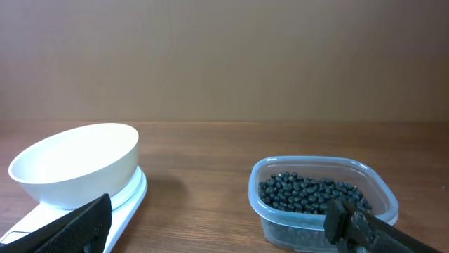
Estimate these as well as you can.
1. Is the white scale @ (44,214) leftward or rightward of the gripper?
Left.
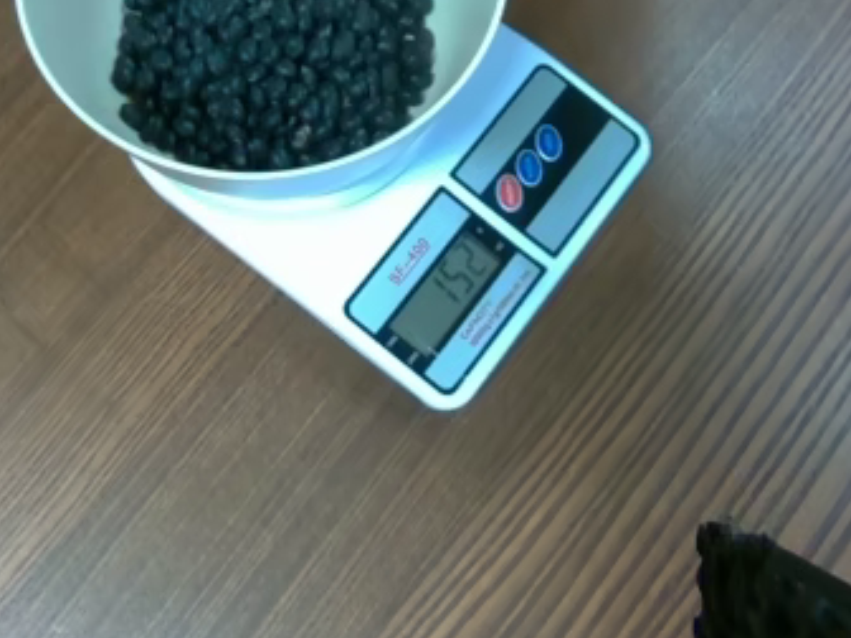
2. Is the display @ (449,289) leftward or rightward of the gripper?
Right.
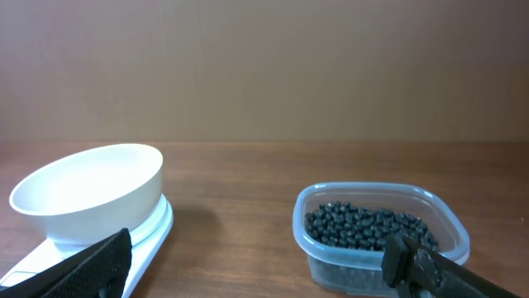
3. Is the white bowl @ (88,195) leftward or rightward of the gripper?
Left.
